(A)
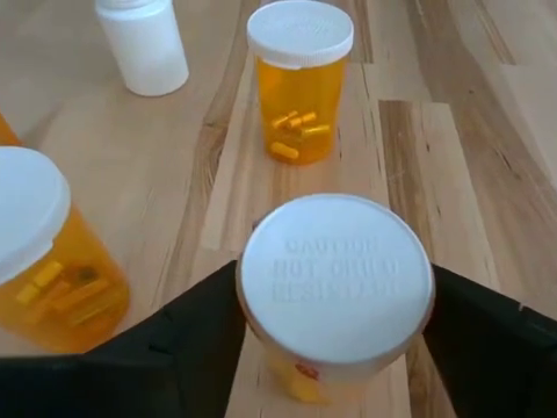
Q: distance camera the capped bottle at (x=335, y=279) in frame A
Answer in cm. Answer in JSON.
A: {"answer_cm": 8.8}
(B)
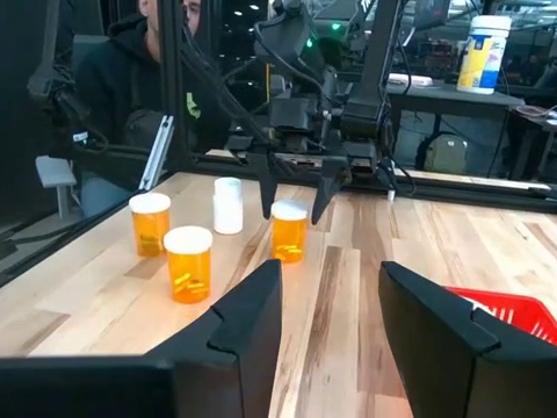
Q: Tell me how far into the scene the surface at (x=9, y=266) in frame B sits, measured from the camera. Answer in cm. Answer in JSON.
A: {"answer_cm": 40.6}
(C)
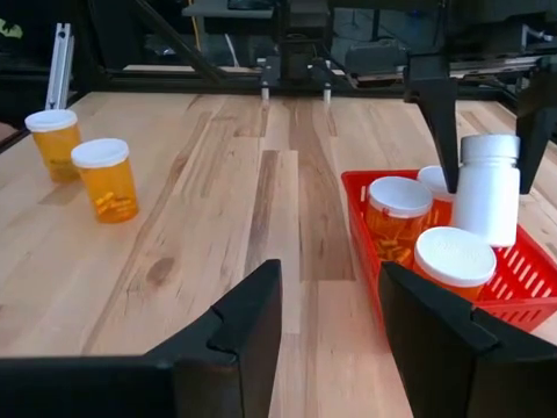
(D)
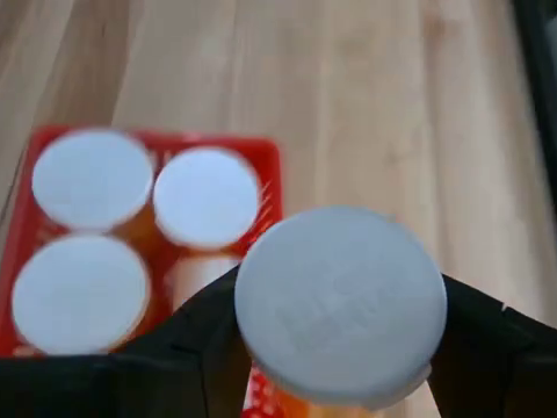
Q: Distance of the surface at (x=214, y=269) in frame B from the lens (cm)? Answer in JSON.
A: {"answer_cm": 43.9}
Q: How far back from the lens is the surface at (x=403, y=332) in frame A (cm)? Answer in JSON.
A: {"answer_cm": 8.1}
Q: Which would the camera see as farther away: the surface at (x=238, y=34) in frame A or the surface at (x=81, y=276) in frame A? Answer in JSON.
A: {"answer": "surface at (x=238, y=34) in frame A"}
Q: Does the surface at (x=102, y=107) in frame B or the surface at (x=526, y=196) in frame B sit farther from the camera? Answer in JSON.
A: {"answer": "surface at (x=102, y=107) in frame B"}
